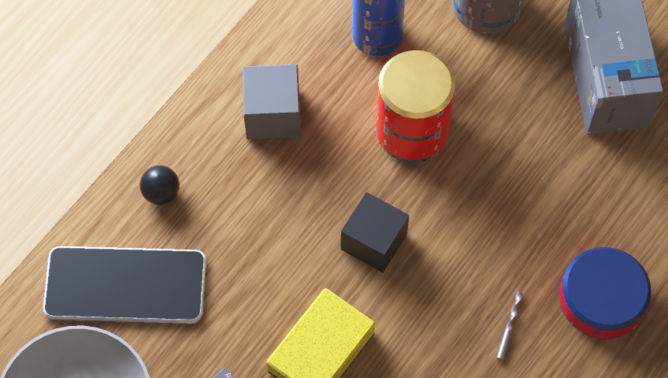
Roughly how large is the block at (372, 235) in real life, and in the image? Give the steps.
Physical span ≈ 6.4 cm
Edges: (359, 259), (389, 204)
Apparent span = √((389 − 359)² + (259 − 204)²) = 63 px
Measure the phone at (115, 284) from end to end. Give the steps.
Physical span ≈ 15.5 cm
Edges: (45, 282), (204, 287)
Apparent span = √((204 − 45)² + (287 − 282)²) = 159 px
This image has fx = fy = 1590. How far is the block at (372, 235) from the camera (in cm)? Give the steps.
Distance = focal length × physical span / apparent span = 1590 × 6.4 / 63 = 161.5 cm
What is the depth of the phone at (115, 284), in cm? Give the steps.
Distance = focal length × physical span / apparent span = 1590 × 15.5 / 159 = 155.0 cm
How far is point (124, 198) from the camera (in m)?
1.605
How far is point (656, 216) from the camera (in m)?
1.596
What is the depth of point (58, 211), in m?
2.273
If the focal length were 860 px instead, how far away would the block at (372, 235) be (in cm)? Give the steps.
Distance = focal length × physical span / apparent span = 860 × 6.4 / 63 = 87.4 cm
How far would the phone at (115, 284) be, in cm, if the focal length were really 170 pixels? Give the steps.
Distance = focal length × physical span / apparent span = 170 × 15.5 / 159 = 16.6 cm
